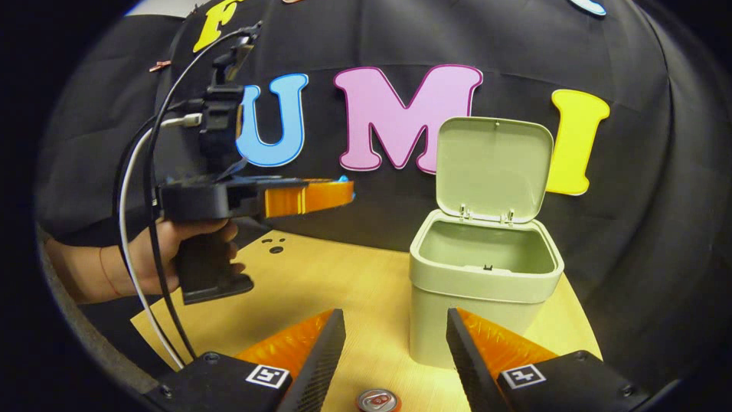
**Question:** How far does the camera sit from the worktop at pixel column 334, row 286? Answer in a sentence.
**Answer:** The worktop at pixel column 334, row 286 has a depth from the camera of 63 centimeters.

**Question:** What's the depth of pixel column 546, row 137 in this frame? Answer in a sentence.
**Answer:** The picture puts pixel column 546, row 137 at a depth of 29 centimeters.

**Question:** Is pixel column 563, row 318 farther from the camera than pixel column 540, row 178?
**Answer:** yes

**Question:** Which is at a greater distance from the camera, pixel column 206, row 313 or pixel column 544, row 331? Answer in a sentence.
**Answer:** Of the two, pixel column 206, row 313 and pixel column 544, row 331, the farther is pixel column 206, row 313.

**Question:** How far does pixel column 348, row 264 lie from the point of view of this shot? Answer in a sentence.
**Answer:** Pixel column 348, row 264 appears at a camera distance of 73 centimeters.

